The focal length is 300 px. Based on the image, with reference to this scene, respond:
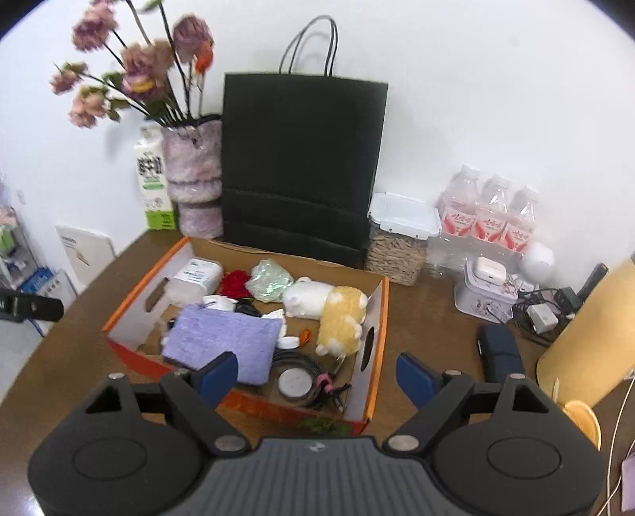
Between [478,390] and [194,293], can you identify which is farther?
[194,293]

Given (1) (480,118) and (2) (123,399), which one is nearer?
(2) (123,399)

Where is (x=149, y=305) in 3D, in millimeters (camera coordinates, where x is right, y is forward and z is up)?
(-246, 380, -27)

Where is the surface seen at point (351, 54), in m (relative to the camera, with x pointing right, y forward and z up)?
(0.053, 0.367, 0.377)

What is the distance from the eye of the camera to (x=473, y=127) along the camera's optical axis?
392mm

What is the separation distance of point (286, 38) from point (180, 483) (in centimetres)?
55.9

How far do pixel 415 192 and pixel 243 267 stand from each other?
1.096ft

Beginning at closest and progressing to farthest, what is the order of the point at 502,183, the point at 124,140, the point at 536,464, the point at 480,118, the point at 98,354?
the point at 536,464 < the point at 98,354 < the point at 480,118 < the point at 502,183 < the point at 124,140

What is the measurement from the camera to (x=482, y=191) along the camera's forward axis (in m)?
0.440

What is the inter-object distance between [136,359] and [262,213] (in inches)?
12.16

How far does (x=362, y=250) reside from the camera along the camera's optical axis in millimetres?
482

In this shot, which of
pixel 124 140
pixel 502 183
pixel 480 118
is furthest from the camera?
pixel 124 140

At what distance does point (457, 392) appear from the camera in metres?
0.076

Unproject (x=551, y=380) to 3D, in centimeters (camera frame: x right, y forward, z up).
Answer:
(35.9, 33.3, -14.5)

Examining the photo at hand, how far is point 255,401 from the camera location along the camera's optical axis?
271 mm

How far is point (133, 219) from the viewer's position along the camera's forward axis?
2.419 feet

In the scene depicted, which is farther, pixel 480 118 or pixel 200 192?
pixel 200 192

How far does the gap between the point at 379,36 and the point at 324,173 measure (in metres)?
0.259

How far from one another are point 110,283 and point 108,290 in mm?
21

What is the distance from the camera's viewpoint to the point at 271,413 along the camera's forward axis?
11.31 inches

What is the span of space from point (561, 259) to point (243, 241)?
0.664 meters

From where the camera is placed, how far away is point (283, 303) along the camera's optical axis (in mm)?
424

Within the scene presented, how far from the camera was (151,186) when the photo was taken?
0.520 m
